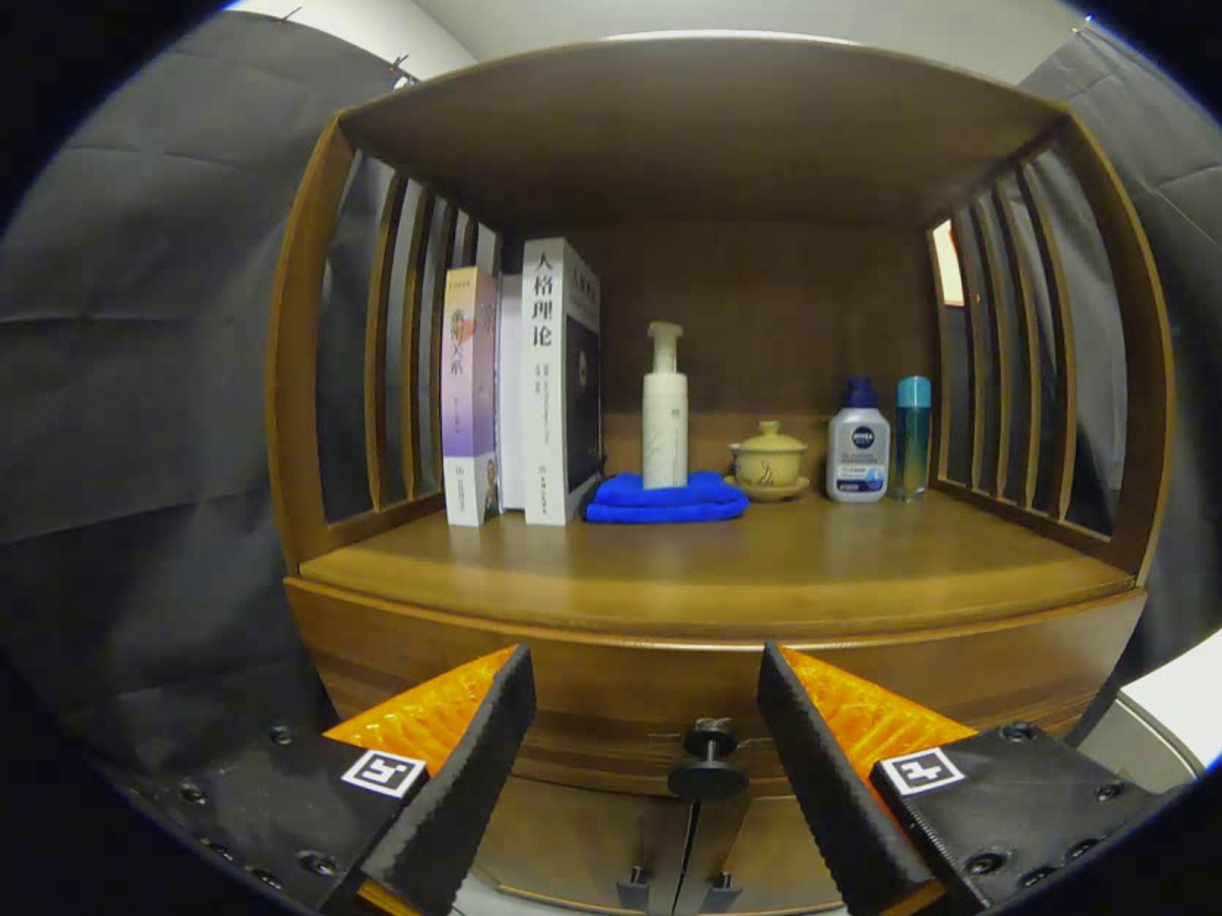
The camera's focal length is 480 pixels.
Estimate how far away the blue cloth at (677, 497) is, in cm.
39.8
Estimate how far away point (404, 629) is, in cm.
21.7
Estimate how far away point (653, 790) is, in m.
0.209
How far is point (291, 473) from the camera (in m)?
0.239
